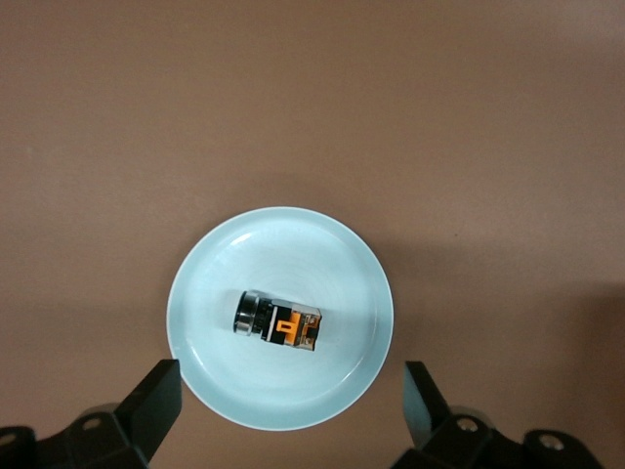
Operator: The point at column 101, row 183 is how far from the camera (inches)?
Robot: 12.4 in
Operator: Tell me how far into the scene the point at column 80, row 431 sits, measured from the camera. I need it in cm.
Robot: 10.2 cm
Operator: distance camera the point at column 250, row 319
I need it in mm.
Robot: 294 mm
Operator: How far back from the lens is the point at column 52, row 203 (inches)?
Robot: 12.3 in
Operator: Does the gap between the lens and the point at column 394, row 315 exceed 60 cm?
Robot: no
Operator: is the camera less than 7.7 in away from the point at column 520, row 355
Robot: no
